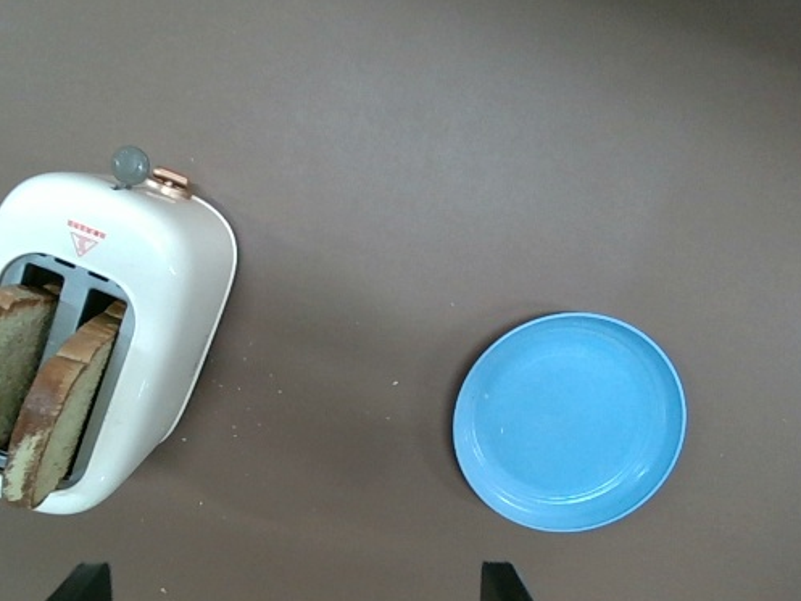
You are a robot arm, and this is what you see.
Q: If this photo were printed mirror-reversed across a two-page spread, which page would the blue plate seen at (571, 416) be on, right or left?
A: left
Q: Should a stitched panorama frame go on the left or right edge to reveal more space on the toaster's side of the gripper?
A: left
